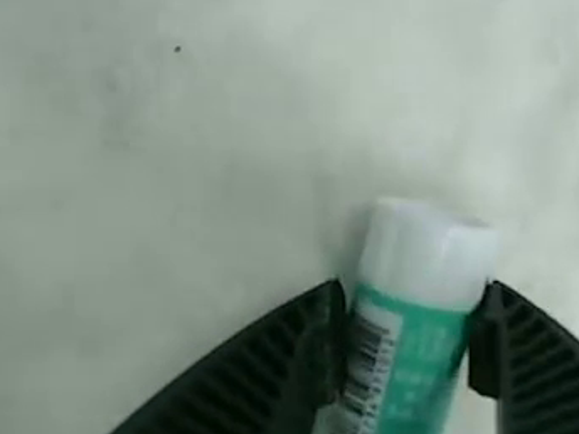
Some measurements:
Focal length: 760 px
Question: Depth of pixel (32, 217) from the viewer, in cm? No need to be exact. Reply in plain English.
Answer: As far as I can tell, pixel (32, 217) is 16 cm from the camera.

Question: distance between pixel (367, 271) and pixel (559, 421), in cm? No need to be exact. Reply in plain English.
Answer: Between pixel (367, 271) and pixel (559, 421), the distance is 4 cm.

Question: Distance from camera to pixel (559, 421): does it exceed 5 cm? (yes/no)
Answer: yes

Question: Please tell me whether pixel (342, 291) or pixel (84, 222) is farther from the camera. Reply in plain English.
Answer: Of pixel (342, 291) and pixel (84, 222), the one sitting further away is pixel (84, 222).

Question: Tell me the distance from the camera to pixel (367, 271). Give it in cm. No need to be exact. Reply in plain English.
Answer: The distance from the camera to pixel (367, 271) is 13 cm.

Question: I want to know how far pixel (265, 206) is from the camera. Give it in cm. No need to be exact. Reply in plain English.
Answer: From the lens, pixel (265, 206) is about 15 cm away.

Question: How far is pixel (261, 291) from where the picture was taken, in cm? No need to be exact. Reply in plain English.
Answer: The z-distance from the camera to pixel (261, 291) is 15 cm.

